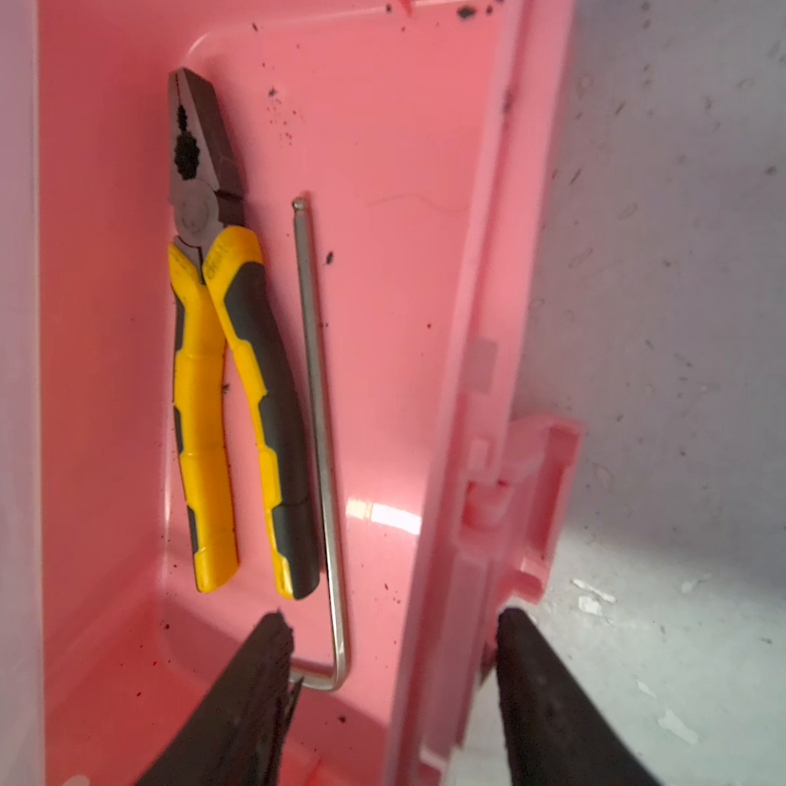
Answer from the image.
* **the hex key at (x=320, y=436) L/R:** left
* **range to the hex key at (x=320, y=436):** 15 cm
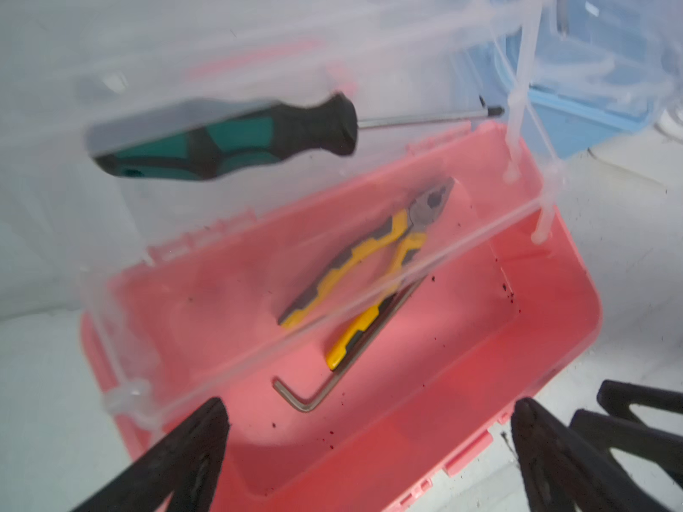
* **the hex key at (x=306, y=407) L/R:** left
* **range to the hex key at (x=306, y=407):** 21 cm
